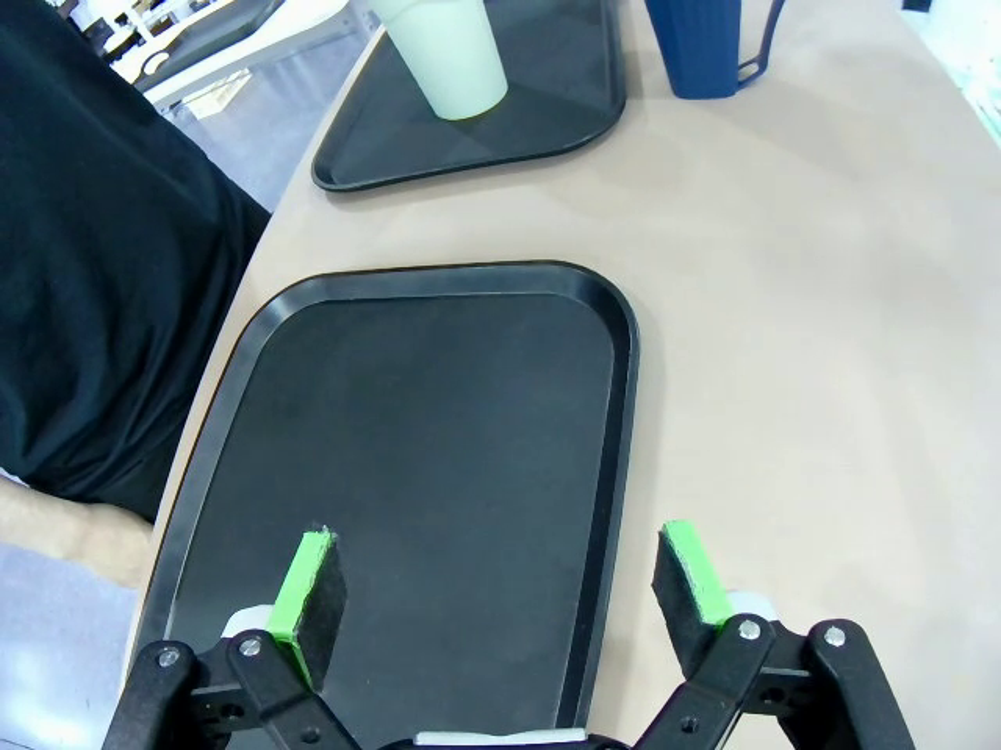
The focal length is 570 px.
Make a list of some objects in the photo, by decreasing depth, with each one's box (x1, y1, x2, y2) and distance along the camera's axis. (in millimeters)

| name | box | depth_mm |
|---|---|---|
| black tray | [133, 0, 285, 92] | 874 |
| black tray | [313, 0, 626, 191] | 438 |
| light green cup | [369, 0, 508, 120] | 368 |
| blue mug | [646, 0, 785, 100] | 322 |
| black tray | [138, 262, 638, 747] | 292 |

